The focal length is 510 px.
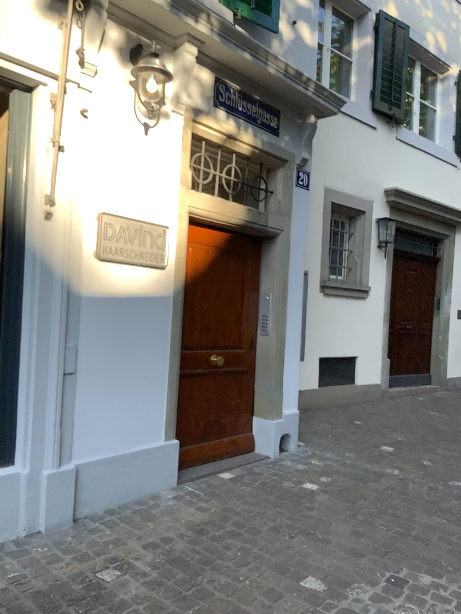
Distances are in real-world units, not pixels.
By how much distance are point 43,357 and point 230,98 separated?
2358mm

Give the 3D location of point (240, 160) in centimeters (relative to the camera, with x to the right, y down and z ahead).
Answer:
(9, -116, 427)

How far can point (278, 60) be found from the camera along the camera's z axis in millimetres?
3881

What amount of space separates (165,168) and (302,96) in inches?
58.6

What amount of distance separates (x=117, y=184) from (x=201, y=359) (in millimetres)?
1543

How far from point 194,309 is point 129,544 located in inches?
71.6

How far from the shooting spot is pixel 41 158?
107 inches

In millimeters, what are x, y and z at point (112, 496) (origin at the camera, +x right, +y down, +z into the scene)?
(-702, 1182, 3092)

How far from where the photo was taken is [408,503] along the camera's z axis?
10.5ft

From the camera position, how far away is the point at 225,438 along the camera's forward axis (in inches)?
165

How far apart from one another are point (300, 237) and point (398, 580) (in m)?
2.86

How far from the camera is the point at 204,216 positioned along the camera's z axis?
12.7 ft

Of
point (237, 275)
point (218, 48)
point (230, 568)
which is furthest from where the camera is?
point (237, 275)

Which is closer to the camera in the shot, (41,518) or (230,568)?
(230,568)

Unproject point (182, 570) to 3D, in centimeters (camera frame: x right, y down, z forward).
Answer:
(-21, 123, 233)

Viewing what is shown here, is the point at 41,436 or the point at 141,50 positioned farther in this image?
the point at 141,50

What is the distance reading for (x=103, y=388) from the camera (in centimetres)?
308

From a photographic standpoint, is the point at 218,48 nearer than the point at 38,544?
No

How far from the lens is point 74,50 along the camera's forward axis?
9.34 ft

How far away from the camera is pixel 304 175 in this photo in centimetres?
459

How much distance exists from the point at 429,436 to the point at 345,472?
4.53 feet

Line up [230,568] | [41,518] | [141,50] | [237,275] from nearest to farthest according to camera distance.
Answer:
[230,568], [41,518], [141,50], [237,275]

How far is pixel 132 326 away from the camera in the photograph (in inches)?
128
